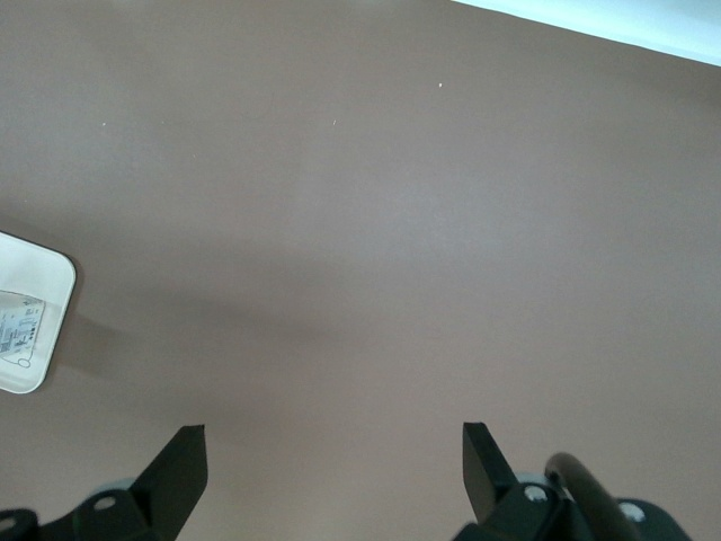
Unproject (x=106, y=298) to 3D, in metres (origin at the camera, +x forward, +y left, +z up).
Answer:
(0.638, 0.379, -0.038)

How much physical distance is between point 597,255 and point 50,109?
32.08 inches

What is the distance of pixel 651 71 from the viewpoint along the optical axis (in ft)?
1.997

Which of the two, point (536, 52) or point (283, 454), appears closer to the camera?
point (536, 52)

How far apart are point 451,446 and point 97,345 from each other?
1.809 feet

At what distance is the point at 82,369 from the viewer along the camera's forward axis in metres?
0.647

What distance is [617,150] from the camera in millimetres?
618

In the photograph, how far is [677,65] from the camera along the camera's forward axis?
1.994 ft

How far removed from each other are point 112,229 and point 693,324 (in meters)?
0.865

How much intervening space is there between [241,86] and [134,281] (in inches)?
12.67

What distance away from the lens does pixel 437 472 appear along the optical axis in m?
0.660

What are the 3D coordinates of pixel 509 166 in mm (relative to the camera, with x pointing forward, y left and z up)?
(621, -209, 151)

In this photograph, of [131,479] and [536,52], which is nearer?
[536,52]

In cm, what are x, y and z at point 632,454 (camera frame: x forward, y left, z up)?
(65.6, -40.9, -27.7)

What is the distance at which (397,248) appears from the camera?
631mm

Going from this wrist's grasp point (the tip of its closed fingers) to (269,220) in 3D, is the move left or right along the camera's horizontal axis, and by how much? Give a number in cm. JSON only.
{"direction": "left", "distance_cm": 12.4}

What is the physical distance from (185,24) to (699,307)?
0.846m

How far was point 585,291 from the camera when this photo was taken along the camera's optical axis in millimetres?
636

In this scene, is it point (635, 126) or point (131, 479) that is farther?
point (131, 479)

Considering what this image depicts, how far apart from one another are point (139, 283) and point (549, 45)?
0.679m

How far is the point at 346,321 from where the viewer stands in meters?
0.640

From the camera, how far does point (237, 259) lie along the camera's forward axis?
2.078ft

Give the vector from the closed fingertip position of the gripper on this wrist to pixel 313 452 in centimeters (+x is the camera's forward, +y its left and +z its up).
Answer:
(49.4, 6.4, -21.3)

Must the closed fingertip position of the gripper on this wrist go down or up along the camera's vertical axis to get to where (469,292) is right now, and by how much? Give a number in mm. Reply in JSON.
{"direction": "up", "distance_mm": 30}

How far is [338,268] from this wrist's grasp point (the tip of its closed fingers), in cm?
47.5
